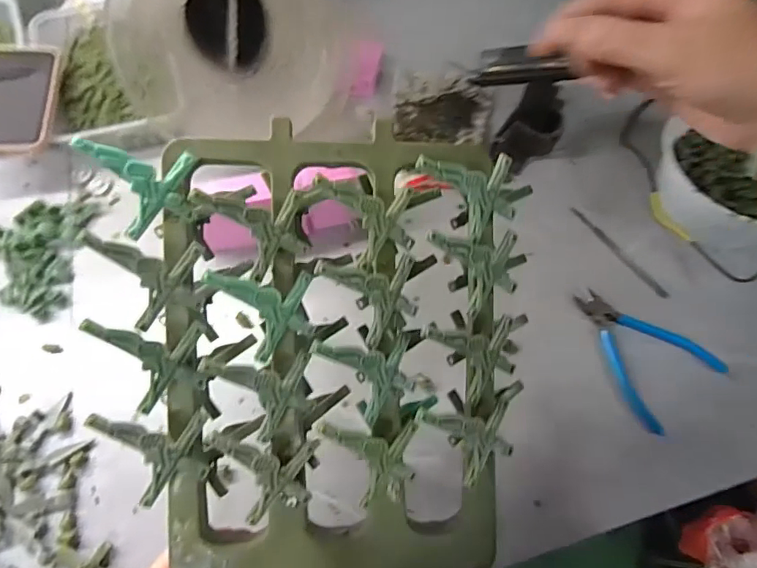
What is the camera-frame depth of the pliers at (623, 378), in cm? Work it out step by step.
Edges: (574, 298), (728, 373)
True size across the view ≈ 16.3 cm
Size in pixels = √((728 − 574)² + (373 − 298)²) = 171 px
Focal length ≈ 500 px
Distance = focal length × true size ÷ size in pixels = 500 × 16.3 ÷ 171 = 47.7 cm
